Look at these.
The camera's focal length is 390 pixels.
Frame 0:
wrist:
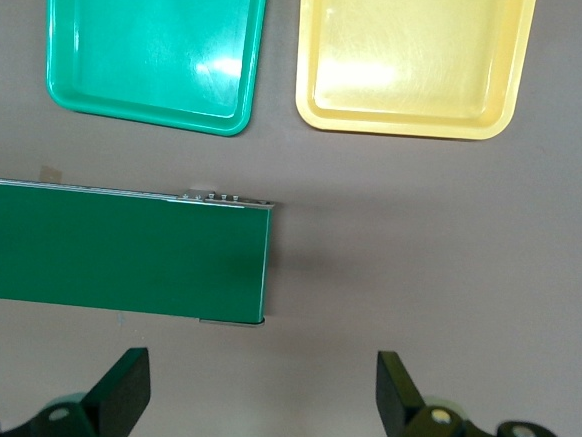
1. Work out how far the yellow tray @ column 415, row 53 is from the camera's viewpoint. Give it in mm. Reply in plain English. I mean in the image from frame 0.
Relative to the camera, the yellow tray @ column 415, row 53 sits at a depth of 475 millimeters.
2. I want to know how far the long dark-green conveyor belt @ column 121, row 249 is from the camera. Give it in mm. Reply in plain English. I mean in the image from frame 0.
The long dark-green conveyor belt @ column 121, row 249 has a depth from the camera of 471 millimeters.
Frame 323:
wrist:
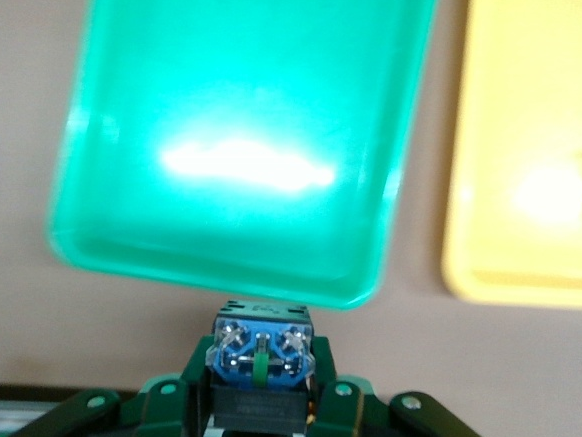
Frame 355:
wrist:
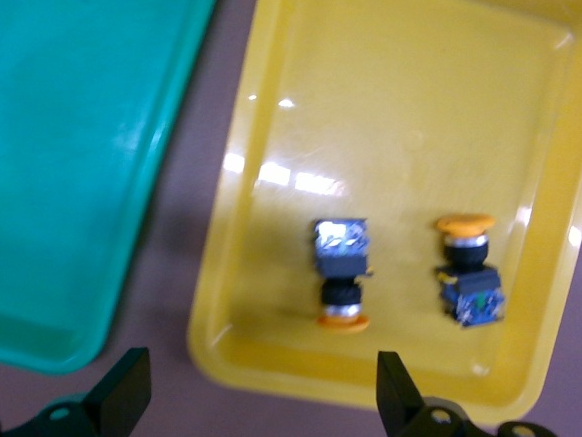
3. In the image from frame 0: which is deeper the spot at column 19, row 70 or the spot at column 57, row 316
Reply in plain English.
Looking at the spot at column 19, row 70 and the spot at column 57, row 316, the one further back is the spot at column 57, row 316.
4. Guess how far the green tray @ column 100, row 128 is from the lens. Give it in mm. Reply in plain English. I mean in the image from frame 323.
Seen from the camera, the green tray @ column 100, row 128 lies at a depth of 295 millimeters.
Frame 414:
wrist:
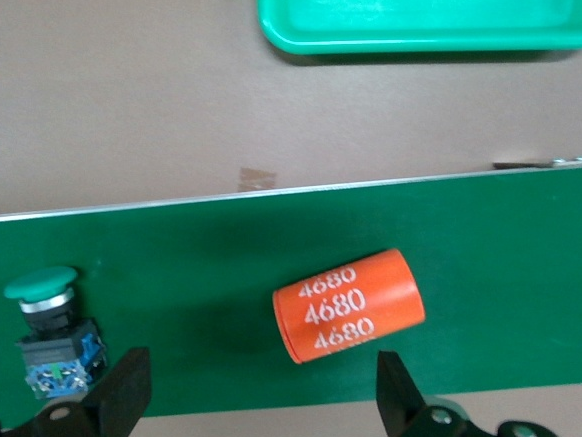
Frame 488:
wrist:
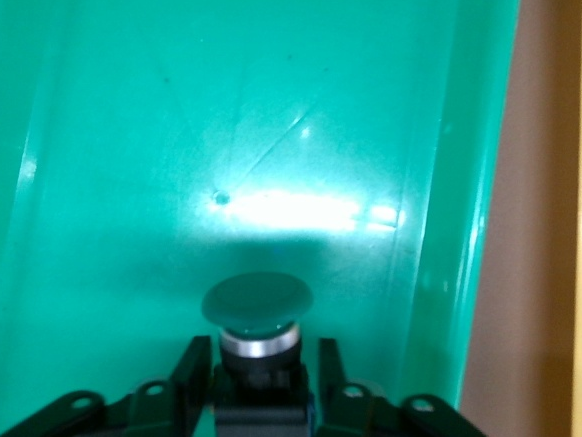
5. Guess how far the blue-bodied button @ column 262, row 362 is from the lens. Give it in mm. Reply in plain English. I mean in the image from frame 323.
The picture puts the blue-bodied button @ column 262, row 362 at a depth of 132 millimeters.
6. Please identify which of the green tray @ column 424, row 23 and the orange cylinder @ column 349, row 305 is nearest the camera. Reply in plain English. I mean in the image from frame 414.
Of the green tray @ column 424, row 23 and the orange cylinder @ column 349, row 305, the one in front from the camera's view is the orange cylinder.
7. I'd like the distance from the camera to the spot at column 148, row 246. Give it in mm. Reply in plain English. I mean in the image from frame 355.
The camera sees the spot at column 148, row 246 at a depth of 277 millimeters.
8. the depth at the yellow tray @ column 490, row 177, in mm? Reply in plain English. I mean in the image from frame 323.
The estimated depth of the yellow tray @ column 490, row 177 from the camera is 349 millimeters.
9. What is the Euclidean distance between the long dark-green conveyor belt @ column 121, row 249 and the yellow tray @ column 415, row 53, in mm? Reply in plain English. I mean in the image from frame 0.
The actual distance between the long dark-green conveyor belt @ column 121, row 249 and the yellow tray @ column 415, row 53 is close to 434 millimeters.
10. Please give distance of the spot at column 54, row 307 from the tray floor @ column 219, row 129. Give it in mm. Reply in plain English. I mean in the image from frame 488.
The tray floor @ column 219, row 129 lies at a distance from the spot at column 54, row 307 of about 125 millimeters.
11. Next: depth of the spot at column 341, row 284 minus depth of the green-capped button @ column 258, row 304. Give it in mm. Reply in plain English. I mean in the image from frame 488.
Relative to the camera, the spot at column 341, row 284 is deeper than the green-capped button @ column 258, row 304 by 67 millimeters.
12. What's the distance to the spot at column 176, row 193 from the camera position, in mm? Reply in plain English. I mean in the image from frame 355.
The range from the camera to the spot at column 176, row 193 is 277 millimeters.
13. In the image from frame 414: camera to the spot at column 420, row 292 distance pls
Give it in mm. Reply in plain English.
The camera is separated from the spot at column 420, row 292 by 252 millimeters.
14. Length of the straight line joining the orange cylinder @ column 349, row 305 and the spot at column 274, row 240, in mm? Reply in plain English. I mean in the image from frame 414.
The orange cylinder @ column 349, row 305 and the spot at column 274, row 240 sit about 62 millimeters from each other.
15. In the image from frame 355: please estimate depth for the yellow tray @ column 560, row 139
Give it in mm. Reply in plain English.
From where the picture was taken, the yellow tray @ column 560, row 139 is about 296 millimeters away.
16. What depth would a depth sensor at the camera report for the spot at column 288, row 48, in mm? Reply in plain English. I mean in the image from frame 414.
The depth of the spot at column 288, row 48 is 272 millimeters.
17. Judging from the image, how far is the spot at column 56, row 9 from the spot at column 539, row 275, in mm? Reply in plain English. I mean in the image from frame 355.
The spot at column 56, row 9 and the spot at column 539, row 275 sit about 397 millimeters from each other.
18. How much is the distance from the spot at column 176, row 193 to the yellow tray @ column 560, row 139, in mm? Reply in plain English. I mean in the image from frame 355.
As the crow flies, the spot at column 176, row 193 to the yellow tray @ column 560, row 139 is 295 millimeters.
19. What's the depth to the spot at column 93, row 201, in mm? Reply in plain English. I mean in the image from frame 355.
The distance from the camera to the spot at column 93, row 201 is 271 millimeters.
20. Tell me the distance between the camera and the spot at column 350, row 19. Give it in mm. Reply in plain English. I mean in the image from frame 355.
Relative to the camera, the spot at column 350, row 19 sits at a depth of 281 millimeters.
